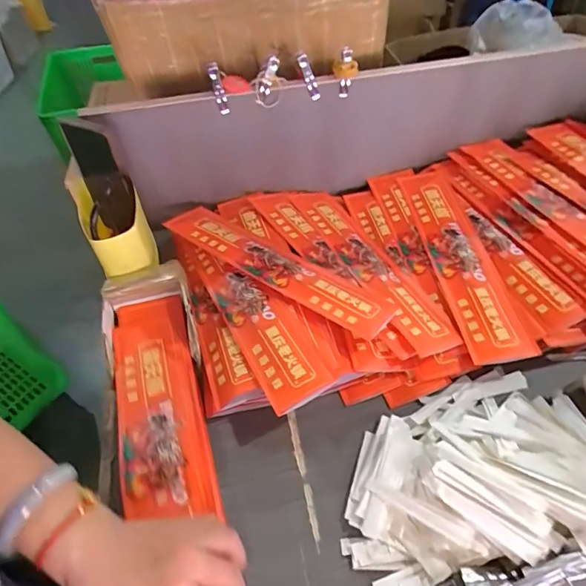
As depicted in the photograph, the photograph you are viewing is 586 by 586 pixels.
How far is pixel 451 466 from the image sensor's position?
1.273 ft

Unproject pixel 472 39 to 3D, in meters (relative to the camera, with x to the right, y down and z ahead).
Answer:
(0.343, -0.483, 0.814)

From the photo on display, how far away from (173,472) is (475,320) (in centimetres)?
36.9

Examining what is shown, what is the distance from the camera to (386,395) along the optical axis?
486mm

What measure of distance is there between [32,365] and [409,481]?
1331 mm

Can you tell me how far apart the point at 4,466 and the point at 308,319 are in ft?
1.03

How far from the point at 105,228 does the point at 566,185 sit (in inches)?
25.76

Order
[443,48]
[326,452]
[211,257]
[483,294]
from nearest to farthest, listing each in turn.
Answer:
[326,452] < [483,294] < [211,257] < [443,48]

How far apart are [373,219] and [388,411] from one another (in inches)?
11.79

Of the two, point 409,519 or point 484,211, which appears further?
point 484,211

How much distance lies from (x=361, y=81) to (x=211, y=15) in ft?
0.70

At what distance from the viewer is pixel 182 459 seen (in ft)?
1.32

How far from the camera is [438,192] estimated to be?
64.5cm

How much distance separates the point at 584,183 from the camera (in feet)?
1.88

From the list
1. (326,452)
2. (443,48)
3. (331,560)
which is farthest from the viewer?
(443,48)

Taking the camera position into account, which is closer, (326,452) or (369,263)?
(326,452)

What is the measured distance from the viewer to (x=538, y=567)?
336 millimetres

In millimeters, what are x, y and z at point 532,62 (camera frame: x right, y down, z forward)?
(338, -324, 601)

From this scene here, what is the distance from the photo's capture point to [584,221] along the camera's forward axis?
1.745ft

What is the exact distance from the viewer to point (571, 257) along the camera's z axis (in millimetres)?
512

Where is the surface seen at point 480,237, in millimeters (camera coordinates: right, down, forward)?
(256, -76, 584)

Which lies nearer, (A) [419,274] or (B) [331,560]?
(B) [331,560]

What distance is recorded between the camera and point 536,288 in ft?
1.70
